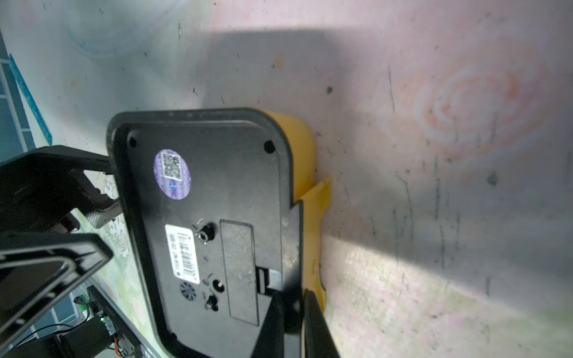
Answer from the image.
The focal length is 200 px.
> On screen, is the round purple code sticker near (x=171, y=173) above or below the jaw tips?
The round purple code sticker near (x=171, y=173) appears above the jaw tips in the image.
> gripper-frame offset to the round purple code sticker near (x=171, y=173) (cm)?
Using the gripper's own axes, the move from the fingertips to the round purple code sticker near (x=171, y=173) is 6.3 centimeters to the left, 4.5 centimeters up and 3.5 centimeters forward.
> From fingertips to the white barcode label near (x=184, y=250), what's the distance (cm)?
The white barcode label near (x=184, y=250) is located 6.9 centimeters from the end effector's fingertips.
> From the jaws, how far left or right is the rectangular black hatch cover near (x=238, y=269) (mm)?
With respect to the gripper tips, the lateral displacement of the rectangular black hatch cover near (x=238, y=269) is 28 millimeters to the left.
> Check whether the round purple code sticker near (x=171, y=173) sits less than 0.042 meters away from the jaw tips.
Nope
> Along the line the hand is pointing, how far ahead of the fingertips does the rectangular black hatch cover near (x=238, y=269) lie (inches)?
In the gripper's forward direction, the gap from the tips to the rectangular black hatch cover near (x=238, y=269) measures 0.6 inches.
